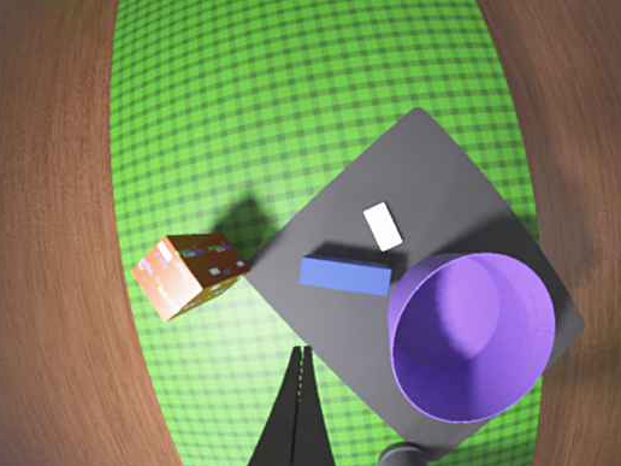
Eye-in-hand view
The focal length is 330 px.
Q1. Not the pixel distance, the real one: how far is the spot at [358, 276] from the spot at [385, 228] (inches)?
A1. roughly 4 in

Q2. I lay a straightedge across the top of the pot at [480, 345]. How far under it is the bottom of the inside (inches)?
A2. roughly 6 in

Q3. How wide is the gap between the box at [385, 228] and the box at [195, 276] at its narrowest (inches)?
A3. roughly 8 in

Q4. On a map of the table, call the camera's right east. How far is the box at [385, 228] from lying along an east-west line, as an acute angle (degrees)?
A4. roughly 64°

